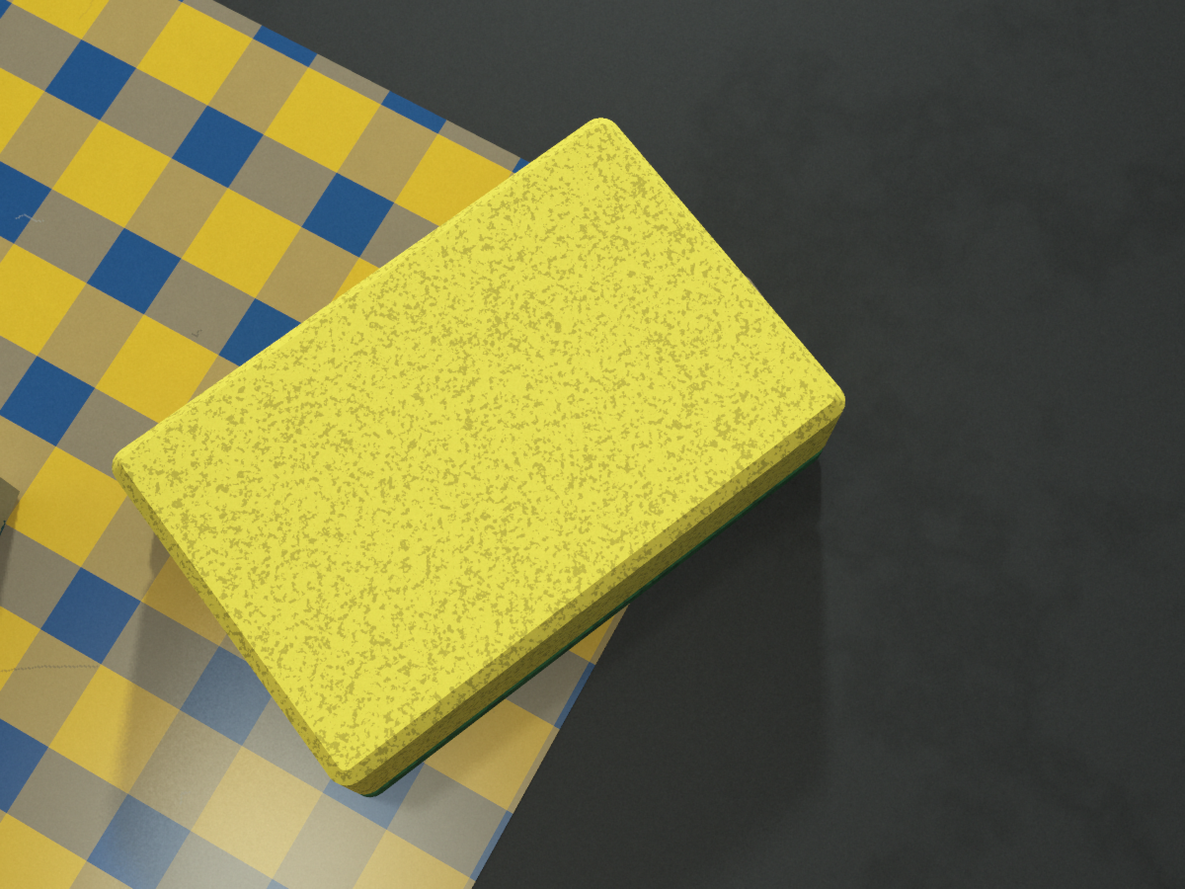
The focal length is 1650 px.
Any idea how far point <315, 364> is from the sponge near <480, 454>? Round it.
1in.

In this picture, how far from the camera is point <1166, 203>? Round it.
12in.

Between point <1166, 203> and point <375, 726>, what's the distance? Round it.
7in.

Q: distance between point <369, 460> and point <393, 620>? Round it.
1in.

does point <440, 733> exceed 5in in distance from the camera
Yes.

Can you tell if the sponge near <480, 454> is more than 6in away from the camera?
Yes.

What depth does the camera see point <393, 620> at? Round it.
10in.

